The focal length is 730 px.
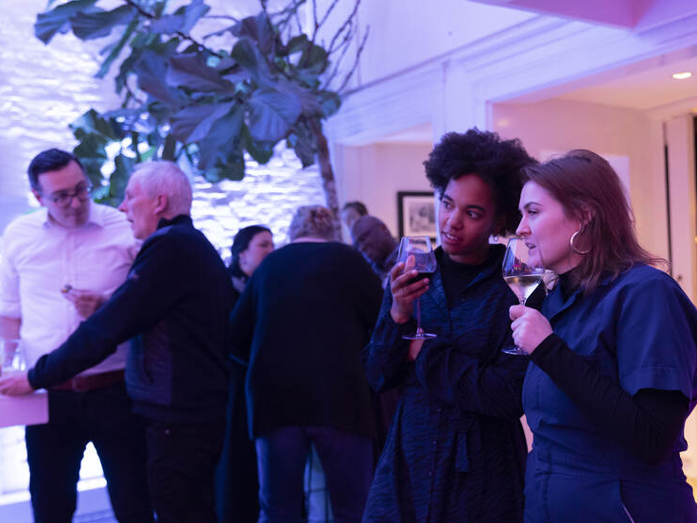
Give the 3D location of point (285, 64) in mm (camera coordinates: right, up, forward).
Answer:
(-391, 1215, 4498)

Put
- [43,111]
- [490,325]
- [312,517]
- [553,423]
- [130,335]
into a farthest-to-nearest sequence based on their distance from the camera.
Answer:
[43,111]
[312,517]
[130,335]
[490,325]
[553,423]

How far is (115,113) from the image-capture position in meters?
4.23

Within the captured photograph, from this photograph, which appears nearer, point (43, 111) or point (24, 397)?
point (24, 397)

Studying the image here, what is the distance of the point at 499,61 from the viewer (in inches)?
146

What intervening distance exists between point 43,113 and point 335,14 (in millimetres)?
1993

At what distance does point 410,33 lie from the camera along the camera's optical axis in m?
4.33

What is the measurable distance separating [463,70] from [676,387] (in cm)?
307

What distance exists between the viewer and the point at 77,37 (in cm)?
413

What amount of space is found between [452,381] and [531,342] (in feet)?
1.22

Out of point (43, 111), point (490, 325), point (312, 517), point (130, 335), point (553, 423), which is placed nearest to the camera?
point (553, 423)

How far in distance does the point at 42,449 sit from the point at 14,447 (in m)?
1.98

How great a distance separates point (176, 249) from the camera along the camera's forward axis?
223 centimetres

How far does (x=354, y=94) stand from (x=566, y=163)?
145 inches

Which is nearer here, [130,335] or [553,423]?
[553,423]

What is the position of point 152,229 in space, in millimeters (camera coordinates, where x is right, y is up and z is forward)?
(-651, 107, 2424)

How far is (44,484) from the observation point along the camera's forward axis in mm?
2434

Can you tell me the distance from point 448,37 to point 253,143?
1278mm

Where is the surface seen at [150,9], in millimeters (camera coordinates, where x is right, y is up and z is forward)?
(-1168, 1486, 4308)

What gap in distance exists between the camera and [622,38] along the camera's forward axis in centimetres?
305

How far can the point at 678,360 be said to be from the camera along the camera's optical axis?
45.9 inches

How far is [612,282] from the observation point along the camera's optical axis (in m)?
1.31

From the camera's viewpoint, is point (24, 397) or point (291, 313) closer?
point (24, 397)
